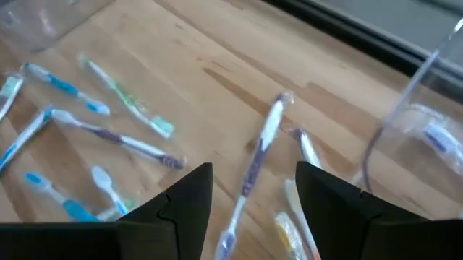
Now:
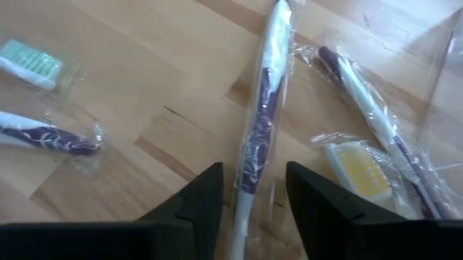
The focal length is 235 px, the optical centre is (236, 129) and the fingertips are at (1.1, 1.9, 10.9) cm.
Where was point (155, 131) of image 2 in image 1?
[209, 161]
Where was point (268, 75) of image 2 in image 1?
[262, 142]
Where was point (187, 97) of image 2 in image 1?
[224, 147]
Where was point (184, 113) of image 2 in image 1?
[222, 154]
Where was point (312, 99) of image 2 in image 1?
[285, 153]
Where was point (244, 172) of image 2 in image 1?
[243, 187]
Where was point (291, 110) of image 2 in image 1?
[272, 158]
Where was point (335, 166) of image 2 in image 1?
[286, 191]
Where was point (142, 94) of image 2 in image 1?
[205, 143]
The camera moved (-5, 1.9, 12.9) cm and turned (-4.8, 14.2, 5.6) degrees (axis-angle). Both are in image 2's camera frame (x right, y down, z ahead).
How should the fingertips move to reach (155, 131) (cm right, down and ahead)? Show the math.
In image 1: (209, 161)
Lens distortion: small, but there's too little parallax to triangulate reliably
Depth by eye ≈ 11.4 cm
Right of the camera = (x − centre x) × depth / focal length = (155 − 236) × 11.4 / 235 = -3.9 cm
Down from the camera = (y − centre y) × depth / focal length = (131 − 129) × 11.4 / 235 = 0.1 cm
Offset = (right, down, depth) − fingertips = (-3.9, 0.1, 11.4) − (1.1, 1.9, 10.9) = (-5.0, -1.8, 0.5) cm
Between the fingers? maybe
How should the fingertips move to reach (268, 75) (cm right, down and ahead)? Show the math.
In image 1: (262, 142)
Lens distortion: small
Corrected for the turn = (262, 142) rotated by (4.8, -14.2, -5.6) degrees = (204, 122)
Disparity in x = 204 − 268 = -64 px
Pixels from centre = 204 − 236 = -32 px
Depth = (focal length × move right − pixels from centre × move ahead) / disparity = (235 × (-5) − (-32) × 12.9) / (-64) = (-1175 − (-412.8)) / (-64) = -762.2 / (-64) = 11.9 cm
Right of the camera = (x − centre x) × depth / focal length = (268 − 236) × 11.9 / 235 = 1.6 cm
Down from the camera = (y − centre y) × depth / focal length = (75 − 129) × 11.9 / 235 = -2.7 cm
Offset = (right, down, depth) − fingertips = (1.6, -2.7, 11.9) − (1.1, 1.9, 10.9) = (0.5, -4.6, 1.0) cm
Between the fingers? no
